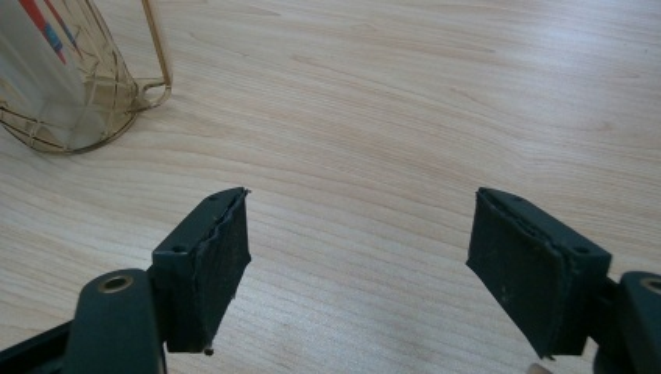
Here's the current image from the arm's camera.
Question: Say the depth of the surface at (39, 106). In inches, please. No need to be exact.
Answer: About 7 in from the camera.

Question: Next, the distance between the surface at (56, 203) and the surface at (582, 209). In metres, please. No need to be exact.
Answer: 0.27 m

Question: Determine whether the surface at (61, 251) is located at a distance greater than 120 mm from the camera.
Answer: yes

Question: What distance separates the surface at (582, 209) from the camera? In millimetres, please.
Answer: That's 173 mm.

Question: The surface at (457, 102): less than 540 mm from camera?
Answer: yes

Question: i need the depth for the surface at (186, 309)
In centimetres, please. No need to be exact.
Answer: About 7 cm.

